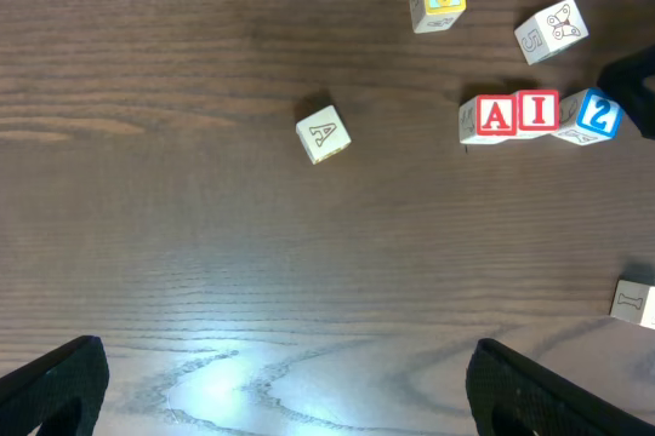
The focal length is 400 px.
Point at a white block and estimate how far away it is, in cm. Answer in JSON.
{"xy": [639, 304], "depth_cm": 28.6}
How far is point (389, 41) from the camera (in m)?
0.313
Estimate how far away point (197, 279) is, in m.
0.316
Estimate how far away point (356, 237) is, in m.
0.314
